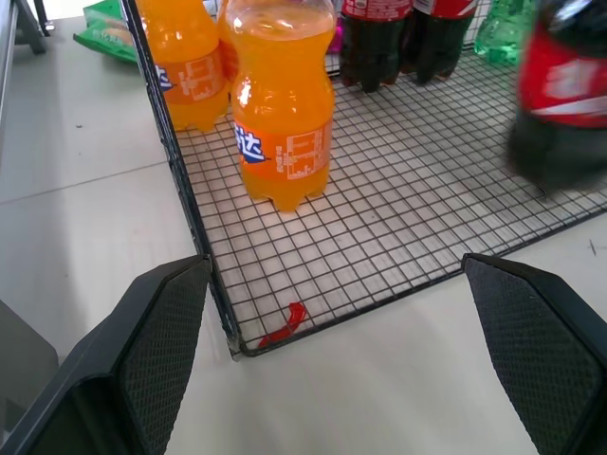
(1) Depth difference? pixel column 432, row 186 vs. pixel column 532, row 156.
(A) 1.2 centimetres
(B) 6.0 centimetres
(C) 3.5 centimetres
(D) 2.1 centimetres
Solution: B
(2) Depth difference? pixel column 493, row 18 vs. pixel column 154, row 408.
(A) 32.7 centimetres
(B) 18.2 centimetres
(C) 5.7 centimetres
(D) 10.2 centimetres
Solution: A
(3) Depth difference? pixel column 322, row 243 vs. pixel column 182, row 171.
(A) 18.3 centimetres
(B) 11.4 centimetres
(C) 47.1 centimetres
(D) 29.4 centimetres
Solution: B
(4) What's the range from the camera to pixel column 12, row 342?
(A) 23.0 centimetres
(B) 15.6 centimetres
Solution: B
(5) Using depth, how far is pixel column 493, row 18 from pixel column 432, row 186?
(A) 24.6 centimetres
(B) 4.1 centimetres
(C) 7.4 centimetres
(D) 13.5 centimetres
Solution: A
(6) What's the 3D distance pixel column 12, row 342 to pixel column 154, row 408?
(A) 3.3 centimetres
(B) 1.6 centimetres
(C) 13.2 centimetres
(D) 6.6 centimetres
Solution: C
